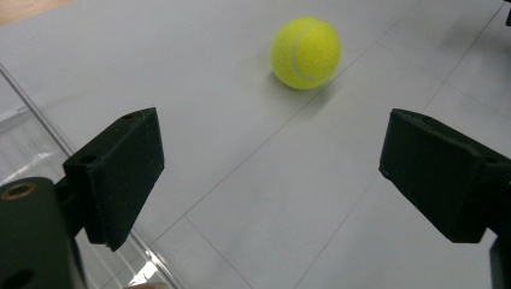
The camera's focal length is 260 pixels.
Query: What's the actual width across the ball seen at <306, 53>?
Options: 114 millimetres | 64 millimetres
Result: 64 millimetres
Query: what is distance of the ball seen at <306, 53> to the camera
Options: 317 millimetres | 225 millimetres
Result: 225 millimetres
